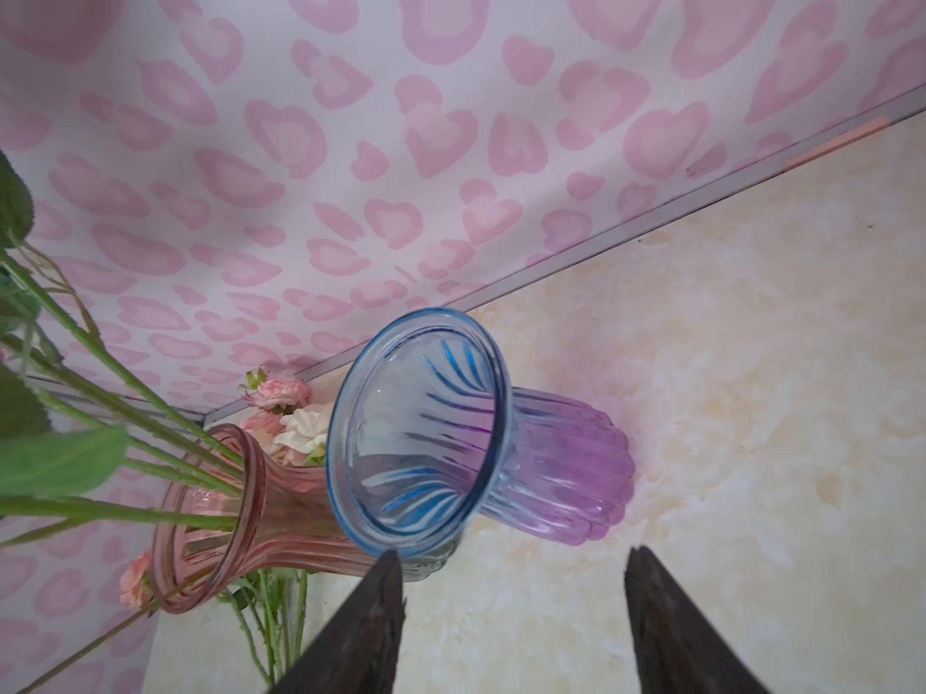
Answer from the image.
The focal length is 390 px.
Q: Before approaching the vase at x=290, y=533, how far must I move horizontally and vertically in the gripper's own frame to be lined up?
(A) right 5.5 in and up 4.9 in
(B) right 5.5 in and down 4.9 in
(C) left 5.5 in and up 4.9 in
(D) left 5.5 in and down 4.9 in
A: D
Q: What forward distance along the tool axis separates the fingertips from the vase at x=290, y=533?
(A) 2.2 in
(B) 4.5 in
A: B
